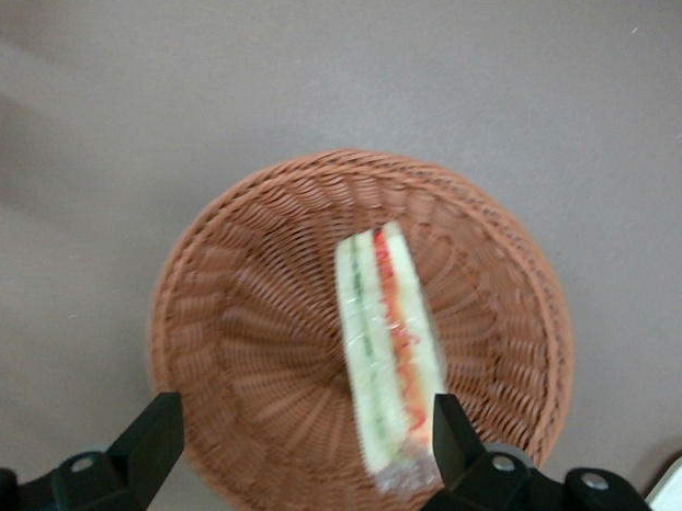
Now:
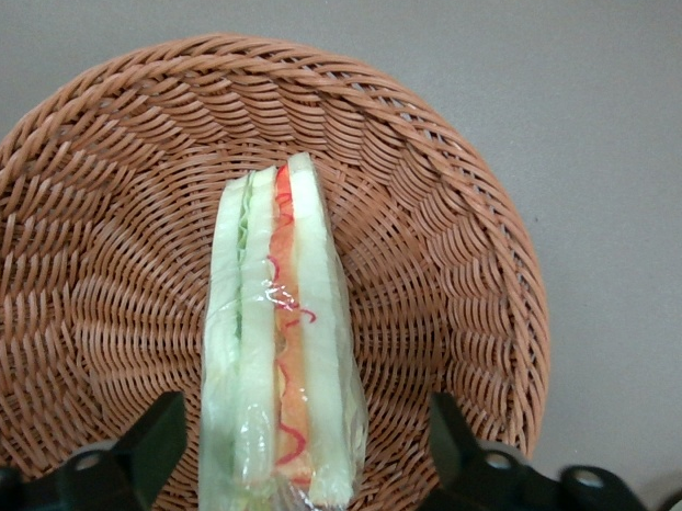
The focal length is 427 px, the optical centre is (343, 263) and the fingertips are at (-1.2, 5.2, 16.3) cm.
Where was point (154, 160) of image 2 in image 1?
[278, 225]
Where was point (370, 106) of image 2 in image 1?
[442, 195]
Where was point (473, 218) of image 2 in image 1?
[513, 265]
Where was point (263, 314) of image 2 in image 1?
[384, 339]
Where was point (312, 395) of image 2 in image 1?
[425, 389]
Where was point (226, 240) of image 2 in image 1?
[347, 288]
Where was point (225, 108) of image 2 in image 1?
[334, 191]
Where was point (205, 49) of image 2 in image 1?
[329, 160]
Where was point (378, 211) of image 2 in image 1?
[443, 255]
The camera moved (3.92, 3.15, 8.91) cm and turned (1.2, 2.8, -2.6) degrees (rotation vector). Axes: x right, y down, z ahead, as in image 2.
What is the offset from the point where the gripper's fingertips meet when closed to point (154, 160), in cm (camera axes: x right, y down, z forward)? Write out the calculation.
In image 1: (278, 225)
Lens distortion: small
Corrected for the turn = (278, 225) rotated by (-1.2, -2.8, 2.6) degrees = (258, 230)
Disparity in x = 258 − 154 = 104 px
Pixels from centre = 258 − 343 = -85 px
Depth = (focal length × move right − pixels from centre × move ahead) / disparity = (427 × 3.92 − (-85) × 8.91) / 104 = (1673.84 − (-757.35)) / 104 = 2431.19 / 104 = 23.4 cm
Right of the camera = (x − centre x) × depth / focal length = (154 − 343) × 23.4 / 427 = -10.4 cm
Down from the camera = (y − centre y) × depth / focal length = (160 − 263) × 23.4 / 427 = -5.6 cm
Offset = (right, down, depth) − fingertips = (-10.4, -5.6, 23.4) − (-1.2, 5.2, 16.3) = (-9.2, -10.8, 7.1) cm
Between the fingers? no
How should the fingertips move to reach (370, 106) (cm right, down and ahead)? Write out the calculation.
In image 1: (442, 195)
Lens distortion: small
Corrected for the turn = (442, 195) rotated by (-1.2, -2.8, 2.6) degrees = (423, 209)
Disparity in y = 209 − 106 = 103 px
Pixels from centre = 209 − 263 = -54 px
Depth = (focal length × move down − pixels from centre × move ahead) / disparity = (427 × 3.15 − (-54) × 8.91) / 103 = (1345.05 − (-481.14)) / 103 = 1826.19 / 103 = 17.7 cm
Right of the camera = (x − centre x) × depth / focal length = (370 − 343) × 17.7 / 427 = 1.1 cm
Down from the camera = (y − centre y) × depth / focal length = (106 − 263) × 17.7 / 427 = -6.5 cm
Offset = (right, down, depth) − fingertips = (1.1, -6.5, 17.7) − (-1.2, 5.2, 16.3) = (2.3, -11.7, 1.4) cm
Between the fingers? no
